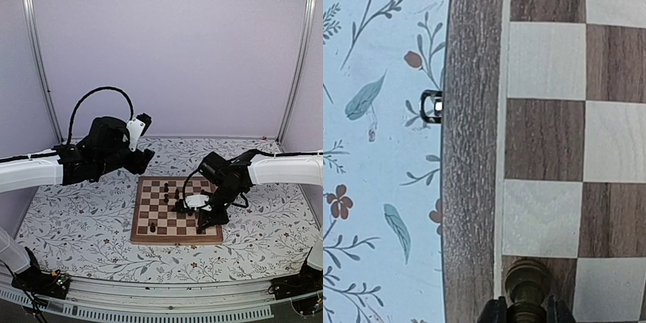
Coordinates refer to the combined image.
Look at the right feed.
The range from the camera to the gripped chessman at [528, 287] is 104 mm.
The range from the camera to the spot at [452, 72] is 120 mm.
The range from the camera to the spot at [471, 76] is 119 mm.
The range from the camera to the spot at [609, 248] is 114 mm.
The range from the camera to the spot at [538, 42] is 113 mm.
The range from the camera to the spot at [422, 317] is 159 mm.
